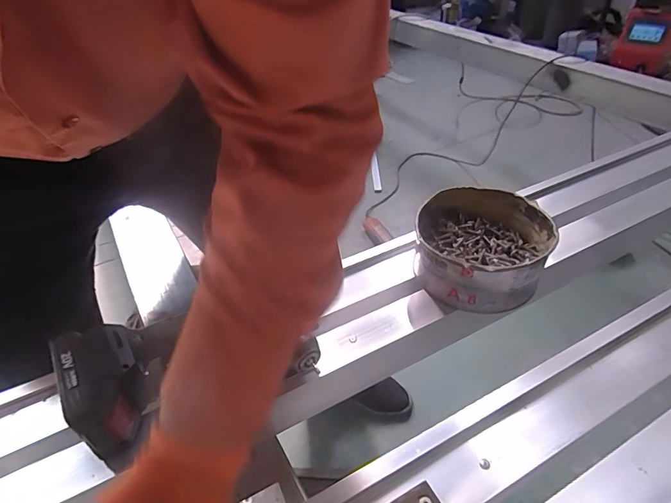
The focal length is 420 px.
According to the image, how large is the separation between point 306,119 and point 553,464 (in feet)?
3.481

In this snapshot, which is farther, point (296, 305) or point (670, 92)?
point (670, 92)

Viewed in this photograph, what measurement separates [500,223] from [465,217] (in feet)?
0.158

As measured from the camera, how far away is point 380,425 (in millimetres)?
1013

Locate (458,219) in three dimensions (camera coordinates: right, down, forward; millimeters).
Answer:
(174, -45, 585)

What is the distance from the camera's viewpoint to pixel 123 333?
0.418m

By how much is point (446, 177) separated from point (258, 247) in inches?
81.18

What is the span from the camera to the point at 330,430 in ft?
3.287

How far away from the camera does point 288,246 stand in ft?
0.820

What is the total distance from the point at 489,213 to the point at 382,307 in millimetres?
201

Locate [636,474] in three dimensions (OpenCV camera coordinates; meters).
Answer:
(0.436, 0.323, 0.602)

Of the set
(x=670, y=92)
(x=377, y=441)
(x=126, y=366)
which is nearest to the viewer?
(x=126, y=366)

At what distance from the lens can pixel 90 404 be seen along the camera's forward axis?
35.5cm

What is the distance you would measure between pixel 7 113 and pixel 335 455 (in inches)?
36.61

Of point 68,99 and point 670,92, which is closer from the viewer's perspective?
point 68,99

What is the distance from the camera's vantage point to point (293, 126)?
237 millimetres

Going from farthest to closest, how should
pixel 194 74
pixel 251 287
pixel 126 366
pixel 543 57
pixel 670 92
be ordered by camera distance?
1. pixel 543 57
2. pixel 670 92
3. pixel 126 366
4. pixel 251 287
5. pixel 194 74

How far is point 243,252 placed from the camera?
0.252m

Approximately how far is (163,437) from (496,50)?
2112mm

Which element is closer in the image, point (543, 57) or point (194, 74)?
point (194, 74)

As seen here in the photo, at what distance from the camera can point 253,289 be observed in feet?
0.826

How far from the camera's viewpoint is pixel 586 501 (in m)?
0.658

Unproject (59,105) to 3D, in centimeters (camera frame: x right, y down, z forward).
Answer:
(-17.4, -9.2, 26.1)
